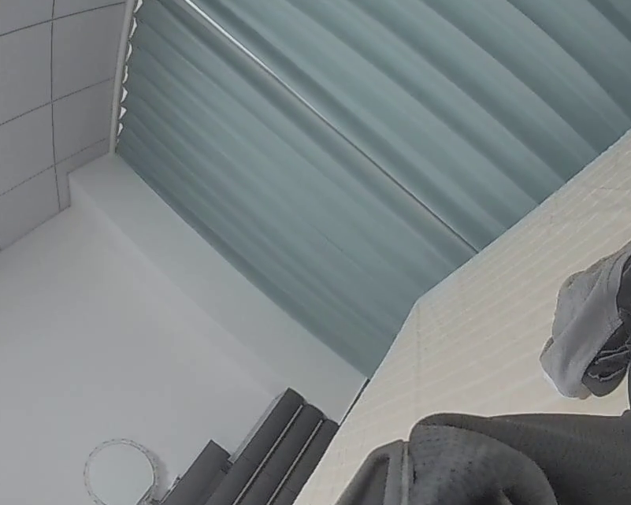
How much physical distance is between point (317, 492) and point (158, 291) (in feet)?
7.801

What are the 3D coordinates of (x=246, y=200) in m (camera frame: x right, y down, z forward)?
(-0.474, -0.346, 2.782)

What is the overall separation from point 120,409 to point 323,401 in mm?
1482

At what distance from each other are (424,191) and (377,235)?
0.435 meters

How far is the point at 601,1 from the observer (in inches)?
42.01

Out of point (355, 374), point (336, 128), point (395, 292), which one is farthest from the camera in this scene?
point (355, 374)

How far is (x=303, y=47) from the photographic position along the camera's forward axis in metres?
1.878

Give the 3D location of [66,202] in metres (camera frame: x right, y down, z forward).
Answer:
(-2.165, -0.404, 3.341)

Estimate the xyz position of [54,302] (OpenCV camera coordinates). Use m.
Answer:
(-2.036, 0.388, 2.990)

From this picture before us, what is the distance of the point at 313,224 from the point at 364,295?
0.570 meters

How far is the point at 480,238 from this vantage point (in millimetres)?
1923

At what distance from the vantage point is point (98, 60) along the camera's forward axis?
8.212 feet

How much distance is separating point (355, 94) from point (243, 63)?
707 mm

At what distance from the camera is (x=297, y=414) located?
2.917m

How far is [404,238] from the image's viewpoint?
7.192ft

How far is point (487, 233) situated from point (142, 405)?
8.575 ft

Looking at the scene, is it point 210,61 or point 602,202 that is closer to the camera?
point 602,202

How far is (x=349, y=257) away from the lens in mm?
2524

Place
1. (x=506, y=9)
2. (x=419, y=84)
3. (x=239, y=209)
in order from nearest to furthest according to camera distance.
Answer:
(x=506, y=9), (x=419, y=84), (x=239, y=209)

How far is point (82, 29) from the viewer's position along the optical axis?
7.185 feet

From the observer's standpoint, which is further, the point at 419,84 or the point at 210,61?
the point at 210,61

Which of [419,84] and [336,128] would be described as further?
[336,128]

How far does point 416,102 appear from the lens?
5.627ft
